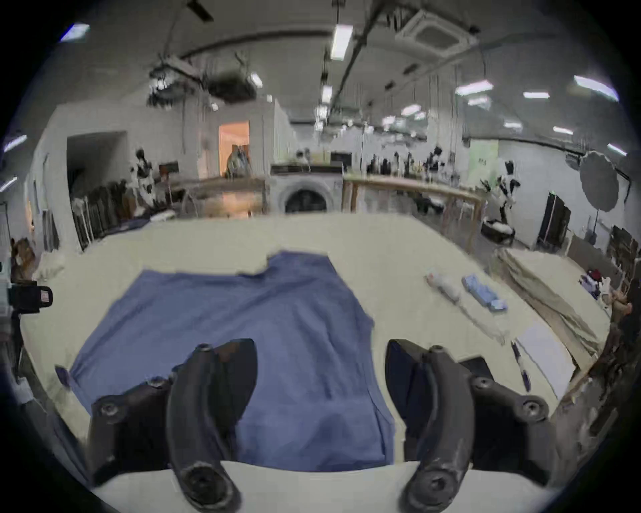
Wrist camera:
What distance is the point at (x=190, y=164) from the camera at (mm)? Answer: 4538 millimetres
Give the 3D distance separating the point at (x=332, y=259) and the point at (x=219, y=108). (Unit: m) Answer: 7.11 metres
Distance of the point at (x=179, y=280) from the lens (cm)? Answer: 42 centimetres
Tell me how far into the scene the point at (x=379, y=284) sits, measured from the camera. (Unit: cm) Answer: 46 centimetres
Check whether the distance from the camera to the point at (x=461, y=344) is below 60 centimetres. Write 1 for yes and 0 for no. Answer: 1
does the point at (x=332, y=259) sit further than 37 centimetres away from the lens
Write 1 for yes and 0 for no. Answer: 1
